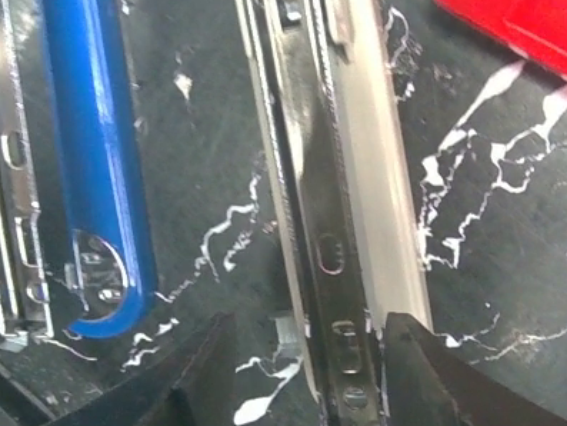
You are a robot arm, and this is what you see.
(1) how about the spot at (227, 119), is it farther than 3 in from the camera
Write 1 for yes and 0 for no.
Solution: 1
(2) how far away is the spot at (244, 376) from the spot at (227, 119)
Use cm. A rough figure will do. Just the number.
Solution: 8
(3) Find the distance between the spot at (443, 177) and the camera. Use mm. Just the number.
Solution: 159
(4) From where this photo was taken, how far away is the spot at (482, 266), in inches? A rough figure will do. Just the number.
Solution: 6
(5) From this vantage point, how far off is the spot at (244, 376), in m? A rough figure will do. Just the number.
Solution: 0.19
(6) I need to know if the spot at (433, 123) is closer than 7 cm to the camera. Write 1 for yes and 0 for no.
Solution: 0
